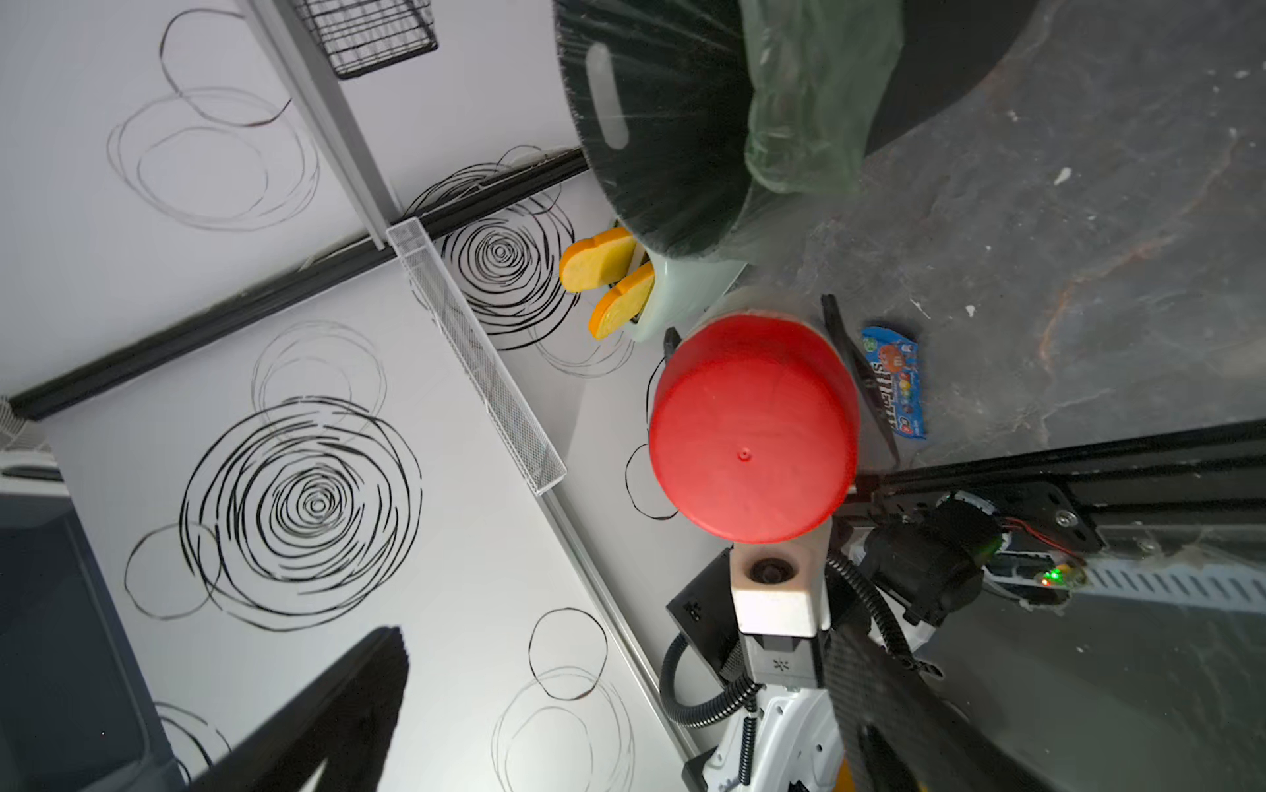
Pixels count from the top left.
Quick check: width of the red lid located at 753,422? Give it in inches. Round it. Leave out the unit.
2
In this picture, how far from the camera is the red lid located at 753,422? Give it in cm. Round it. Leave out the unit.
13
